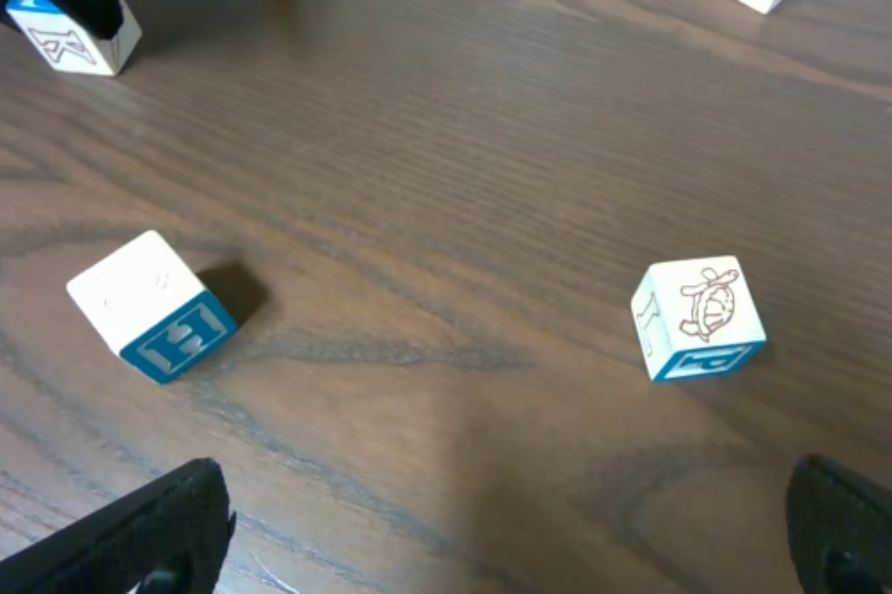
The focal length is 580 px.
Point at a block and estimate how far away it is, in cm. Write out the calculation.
Pixel: (155, 312)
Edges: (110, 254), (193, 362)
Apparent size = √((193 − 110)² + (362 − 254)²) = 136 px
Actual size ≈ 4.1 cm
Distance = focal length × actual size ÷ apparent size = 580 × 4.1 ÷ 136 = 17.5 cm
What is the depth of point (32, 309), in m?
0.198
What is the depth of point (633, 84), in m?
0.260
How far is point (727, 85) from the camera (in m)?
0.262
